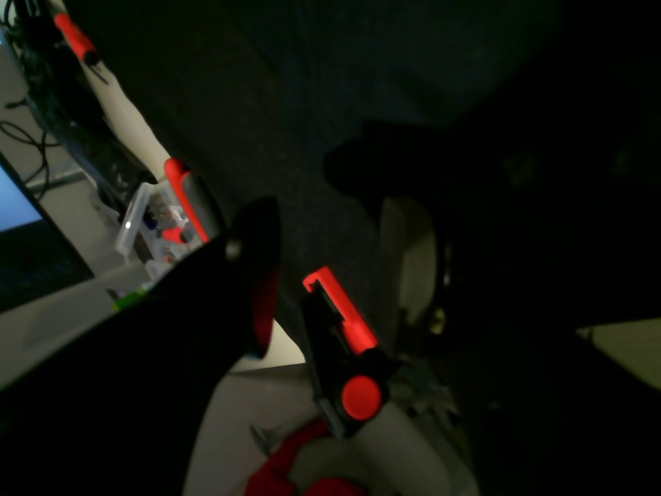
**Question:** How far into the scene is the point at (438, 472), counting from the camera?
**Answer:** About 48.3 in

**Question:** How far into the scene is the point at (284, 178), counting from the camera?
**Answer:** About 8.2 in

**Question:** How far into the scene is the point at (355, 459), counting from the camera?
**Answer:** About 61.6 in

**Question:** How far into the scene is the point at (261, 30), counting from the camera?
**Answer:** About 6.0 in

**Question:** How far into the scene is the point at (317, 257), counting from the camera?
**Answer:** About 9.0 in

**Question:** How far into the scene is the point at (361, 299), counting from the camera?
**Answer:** About 8.4 in

